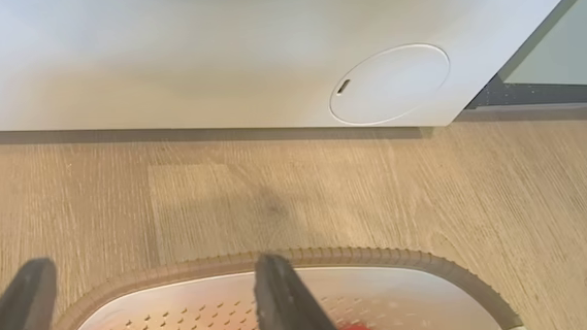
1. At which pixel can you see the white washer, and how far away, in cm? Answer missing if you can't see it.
[129, 6], 35.7 cm
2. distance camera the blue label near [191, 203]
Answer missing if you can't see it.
missing
